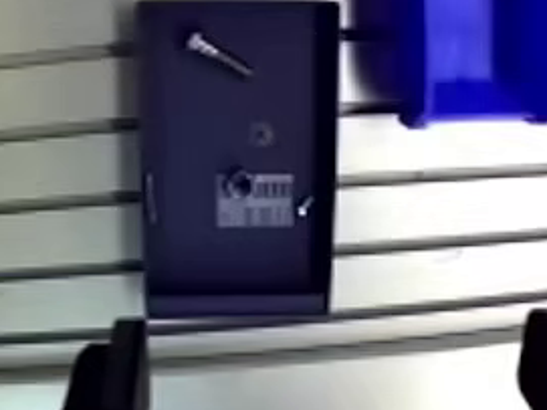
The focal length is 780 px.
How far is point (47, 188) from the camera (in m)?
0.523
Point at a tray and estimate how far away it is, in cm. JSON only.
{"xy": [283, 99], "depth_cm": 49.9}
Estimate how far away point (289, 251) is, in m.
0.532
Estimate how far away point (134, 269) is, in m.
0.545
